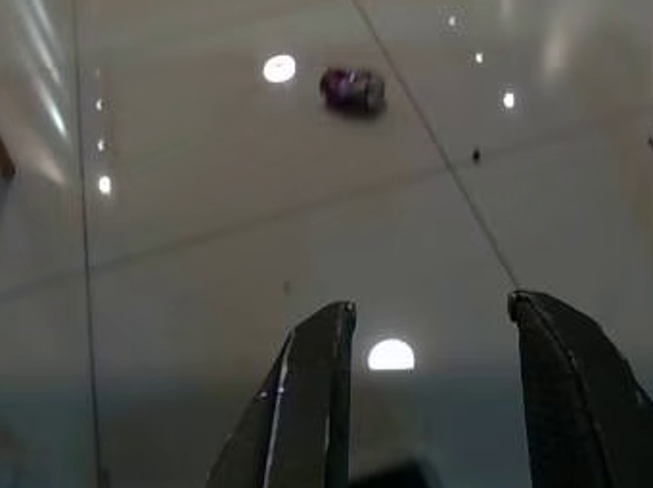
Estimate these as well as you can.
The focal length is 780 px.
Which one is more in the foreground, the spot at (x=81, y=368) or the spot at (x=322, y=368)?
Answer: Pretty sure it's the spot at (x=322, y=368).
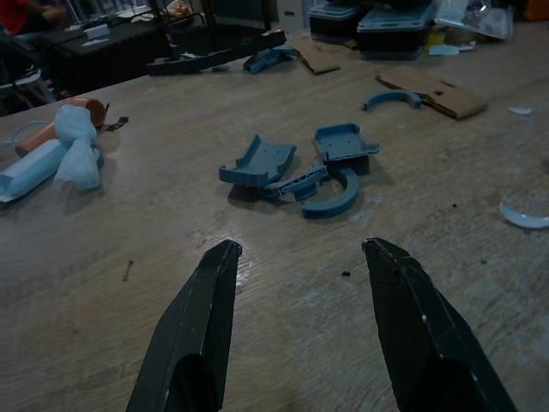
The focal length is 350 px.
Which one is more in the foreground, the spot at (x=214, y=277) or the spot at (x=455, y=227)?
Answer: Pretty sure it's the spot at (x=214, y=277).
